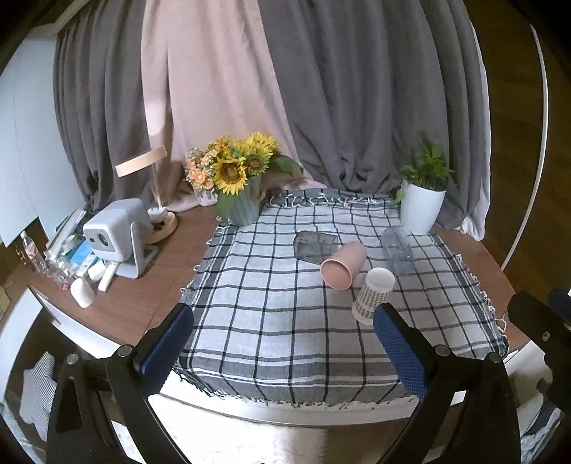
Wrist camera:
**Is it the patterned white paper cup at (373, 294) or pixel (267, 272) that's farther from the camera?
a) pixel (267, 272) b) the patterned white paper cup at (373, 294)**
a

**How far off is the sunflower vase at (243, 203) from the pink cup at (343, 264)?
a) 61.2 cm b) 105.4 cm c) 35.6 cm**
c

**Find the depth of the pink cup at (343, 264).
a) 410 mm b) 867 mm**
a

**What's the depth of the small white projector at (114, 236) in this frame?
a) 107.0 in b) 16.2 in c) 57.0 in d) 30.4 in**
b

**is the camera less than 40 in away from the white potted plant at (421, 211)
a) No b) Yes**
b

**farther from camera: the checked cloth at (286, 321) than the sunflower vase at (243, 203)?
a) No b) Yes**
a

